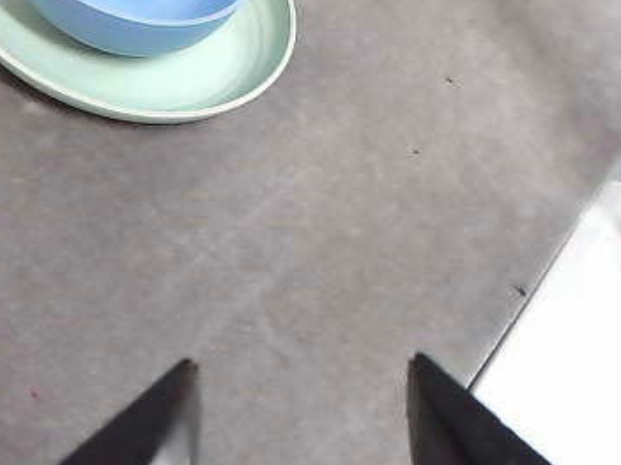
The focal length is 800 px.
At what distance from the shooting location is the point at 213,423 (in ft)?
1.196

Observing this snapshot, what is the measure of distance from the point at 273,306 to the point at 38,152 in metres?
0.140

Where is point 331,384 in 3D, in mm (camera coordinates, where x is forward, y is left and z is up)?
(400, -10, -75)

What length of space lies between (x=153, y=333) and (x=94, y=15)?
15.8cm

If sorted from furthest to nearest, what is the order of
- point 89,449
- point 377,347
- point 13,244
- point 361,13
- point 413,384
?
point 361,13 > point 377,347 > point 13,244 > point 413,384 > point 89,449

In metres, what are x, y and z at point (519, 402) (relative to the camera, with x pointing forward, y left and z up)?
(0.438, -0.112, -0.091)

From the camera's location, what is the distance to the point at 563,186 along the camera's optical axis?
0.549m

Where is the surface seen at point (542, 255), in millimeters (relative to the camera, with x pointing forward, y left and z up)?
(507, -145, -14)

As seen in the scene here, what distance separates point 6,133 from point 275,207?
5.62 inches

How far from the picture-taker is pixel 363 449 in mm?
389

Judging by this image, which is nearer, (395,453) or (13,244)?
(13,244)

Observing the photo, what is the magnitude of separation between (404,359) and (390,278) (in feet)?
0.156

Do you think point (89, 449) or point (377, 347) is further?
point (377, 347)

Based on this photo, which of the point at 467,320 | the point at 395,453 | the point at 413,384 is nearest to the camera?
the point at 413,384

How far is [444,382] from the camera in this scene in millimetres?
112

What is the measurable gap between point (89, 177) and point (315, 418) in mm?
162

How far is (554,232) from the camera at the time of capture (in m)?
0.522

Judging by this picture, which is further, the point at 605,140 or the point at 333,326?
the point at 605,140

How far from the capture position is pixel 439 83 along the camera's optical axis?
1.811 feet

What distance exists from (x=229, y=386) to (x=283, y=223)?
10.0 centimetres

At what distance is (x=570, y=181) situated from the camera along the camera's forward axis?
55.5cm

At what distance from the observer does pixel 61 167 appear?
0.397m

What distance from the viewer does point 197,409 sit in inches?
4.75
